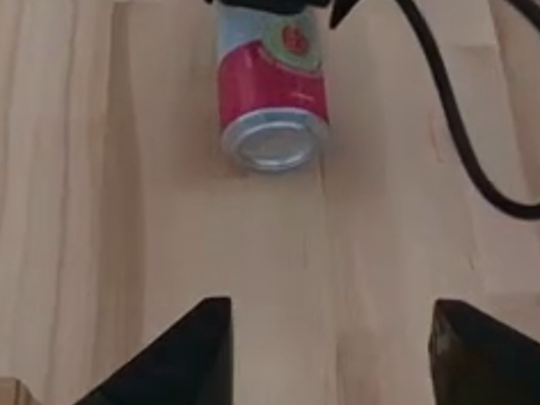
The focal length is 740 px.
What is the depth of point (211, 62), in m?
0.513
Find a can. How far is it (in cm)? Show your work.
Location: (268, 49)
Endpoints: (218, 86), (323, 86)
Span in the image = 323 - 218 = 105 px
Physical span: about 6.4 cm
Depth = focal length * physical span / span in the image = 740 * 6.4 / 105 = 45.1 cm
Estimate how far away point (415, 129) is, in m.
0.497
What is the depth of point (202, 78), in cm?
50.7
